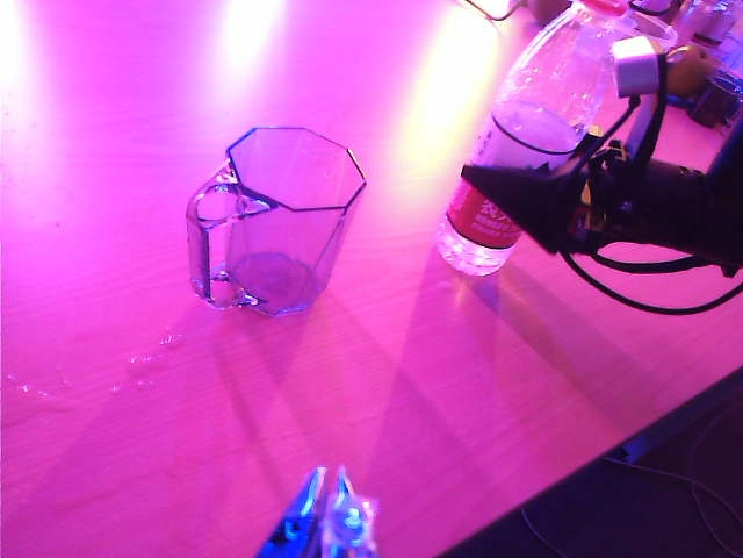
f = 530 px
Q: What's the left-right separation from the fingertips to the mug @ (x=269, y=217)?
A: Should be 5.3 centimeters left.
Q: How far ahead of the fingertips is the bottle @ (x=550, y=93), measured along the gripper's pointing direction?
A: Roughly 30.2 centimeters.
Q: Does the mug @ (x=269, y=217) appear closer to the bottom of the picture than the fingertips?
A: No.
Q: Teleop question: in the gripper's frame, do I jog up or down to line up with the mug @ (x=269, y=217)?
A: You'd move down.
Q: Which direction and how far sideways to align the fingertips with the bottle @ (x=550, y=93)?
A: For the bottle @ (x=550, y=93): 11.8 centimeters right.
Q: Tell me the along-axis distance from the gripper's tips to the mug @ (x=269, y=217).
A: Approx. 20.1 centimeters.
